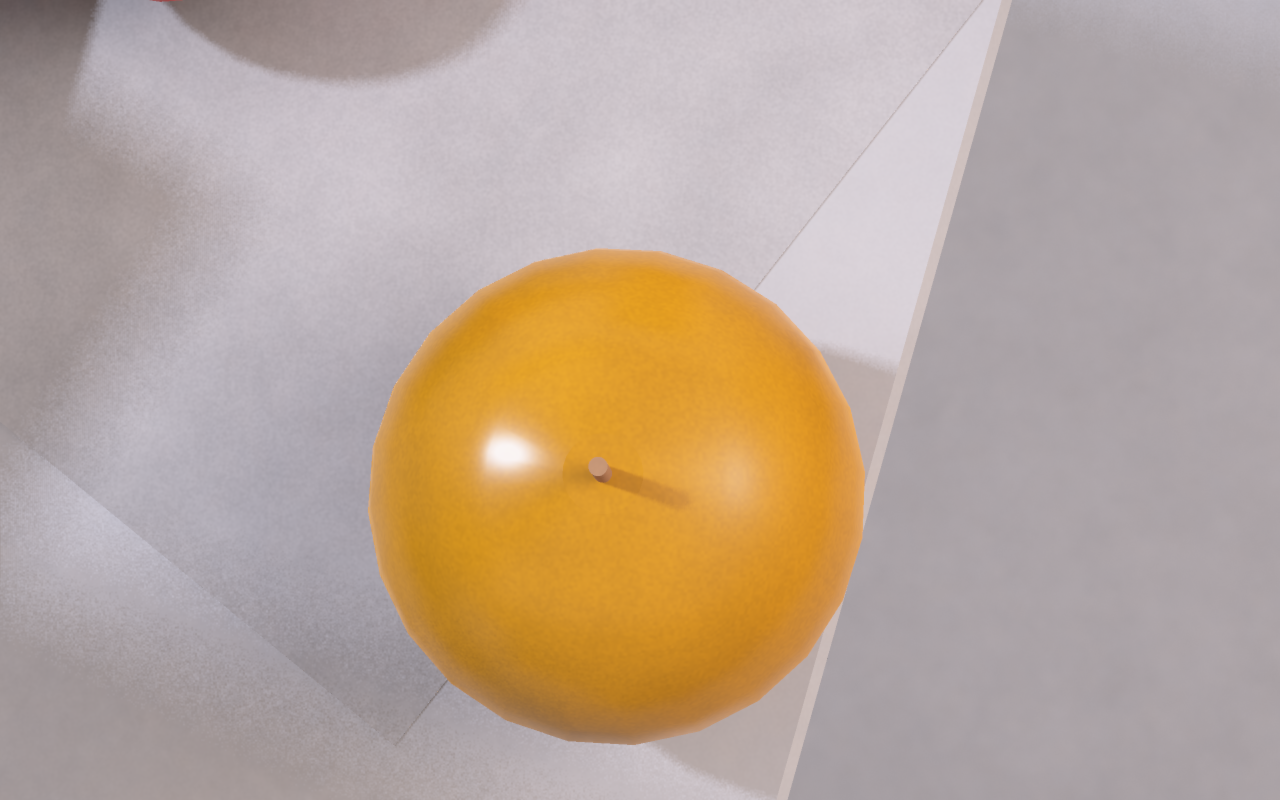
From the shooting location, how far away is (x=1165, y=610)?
1.204 meters

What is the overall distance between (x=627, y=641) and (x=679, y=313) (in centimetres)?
4.7

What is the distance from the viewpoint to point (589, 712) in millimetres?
242

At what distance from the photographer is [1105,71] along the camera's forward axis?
4.128 ft

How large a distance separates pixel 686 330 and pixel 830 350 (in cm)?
7.0

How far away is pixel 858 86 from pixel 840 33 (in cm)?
1.1

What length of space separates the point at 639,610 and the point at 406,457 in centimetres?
4.1

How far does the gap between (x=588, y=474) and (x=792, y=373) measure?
35 mm

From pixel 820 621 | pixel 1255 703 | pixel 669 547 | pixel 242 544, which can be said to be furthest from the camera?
pixel 1255 703

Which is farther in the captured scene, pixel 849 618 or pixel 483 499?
pixel 849 618

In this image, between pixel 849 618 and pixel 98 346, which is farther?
pixel 849 618

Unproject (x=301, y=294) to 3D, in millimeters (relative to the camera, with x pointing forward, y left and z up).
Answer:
(308, 62, 19)

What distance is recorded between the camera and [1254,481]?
121.4 cm

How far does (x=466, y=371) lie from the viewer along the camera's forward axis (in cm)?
24.0

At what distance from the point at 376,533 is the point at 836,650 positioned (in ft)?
3.239

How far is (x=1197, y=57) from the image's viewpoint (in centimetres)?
125.7

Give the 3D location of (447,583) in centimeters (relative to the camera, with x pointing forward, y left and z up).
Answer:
(23.8, 2.7, -2.6)

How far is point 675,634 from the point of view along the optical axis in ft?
0.765

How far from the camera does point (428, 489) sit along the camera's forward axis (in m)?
0.238

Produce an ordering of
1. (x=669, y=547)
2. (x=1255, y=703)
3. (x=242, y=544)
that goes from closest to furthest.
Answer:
(x=669, y=547)
(x=242, y=544)
(x=1255, y=703)

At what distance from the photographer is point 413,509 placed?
0.241 meters

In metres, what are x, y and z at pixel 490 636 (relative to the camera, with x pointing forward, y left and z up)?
(0.237, 0.021, -0.033)
